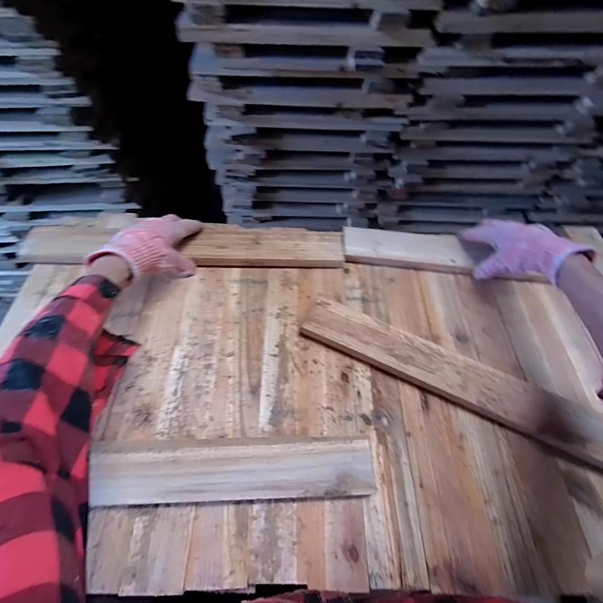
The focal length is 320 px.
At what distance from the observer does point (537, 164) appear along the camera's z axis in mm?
897

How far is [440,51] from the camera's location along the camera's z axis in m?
0.66

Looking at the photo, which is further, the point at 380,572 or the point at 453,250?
the point at 453,250

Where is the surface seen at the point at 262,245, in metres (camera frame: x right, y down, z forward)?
(-0.063, -0.090, 0.520)

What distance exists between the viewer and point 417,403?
0.42 meters

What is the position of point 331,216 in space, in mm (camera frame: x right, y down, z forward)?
(97, -281, 1056)

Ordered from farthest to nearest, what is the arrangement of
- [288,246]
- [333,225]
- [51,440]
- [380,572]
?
[333,225] > [288,246] > [380,572] > [51,440]

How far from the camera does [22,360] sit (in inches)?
10.01

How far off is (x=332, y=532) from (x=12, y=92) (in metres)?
1.24

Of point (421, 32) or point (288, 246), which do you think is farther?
point (421, 32)

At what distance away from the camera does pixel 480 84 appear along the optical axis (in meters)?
0.71

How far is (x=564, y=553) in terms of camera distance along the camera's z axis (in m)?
0.34

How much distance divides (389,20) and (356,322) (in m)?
0.59

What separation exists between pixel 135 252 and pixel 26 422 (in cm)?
22.4

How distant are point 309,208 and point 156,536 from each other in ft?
2.97

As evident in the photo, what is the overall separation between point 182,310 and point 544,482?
51.6cm

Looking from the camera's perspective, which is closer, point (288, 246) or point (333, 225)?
point (288, 246)

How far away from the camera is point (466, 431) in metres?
0.41

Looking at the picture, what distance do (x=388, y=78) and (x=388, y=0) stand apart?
0.458ft

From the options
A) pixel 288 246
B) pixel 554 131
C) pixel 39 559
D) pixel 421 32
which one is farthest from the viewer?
pixel 554 131

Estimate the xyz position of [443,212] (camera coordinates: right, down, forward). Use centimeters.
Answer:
(46.2, -28.9, 104.5)

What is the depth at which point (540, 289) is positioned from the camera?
0.53 m

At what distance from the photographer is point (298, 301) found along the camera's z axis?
494 millimetres
